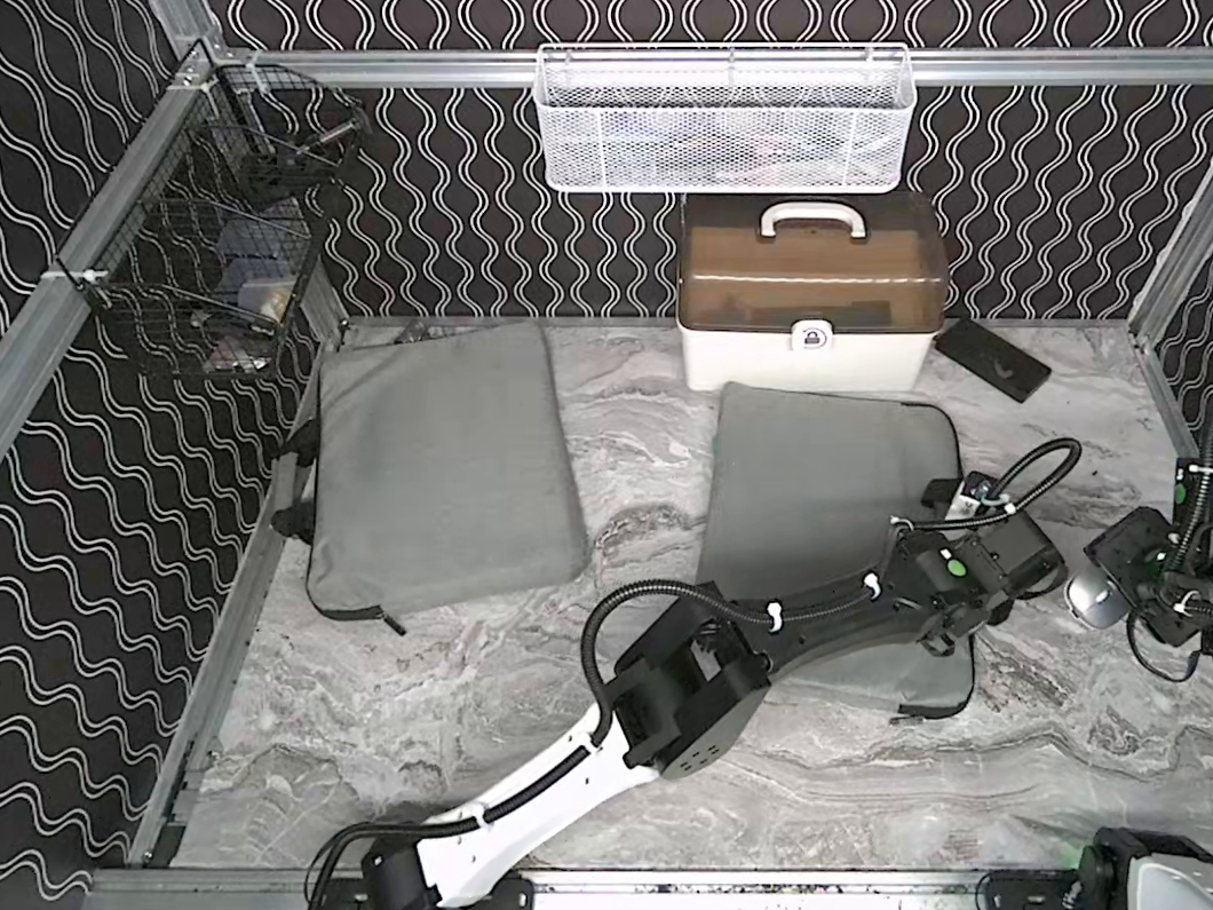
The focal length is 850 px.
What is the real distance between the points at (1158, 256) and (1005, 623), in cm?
59.1
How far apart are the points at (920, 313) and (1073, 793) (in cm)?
56.5
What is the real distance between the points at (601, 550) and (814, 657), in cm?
41.6
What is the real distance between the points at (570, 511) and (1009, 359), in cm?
62.4
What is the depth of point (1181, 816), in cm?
82.3
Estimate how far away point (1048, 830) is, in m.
0.812
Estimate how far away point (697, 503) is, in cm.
103.8
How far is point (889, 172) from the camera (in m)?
0.931
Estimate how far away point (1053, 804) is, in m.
0.828
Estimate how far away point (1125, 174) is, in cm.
107.6
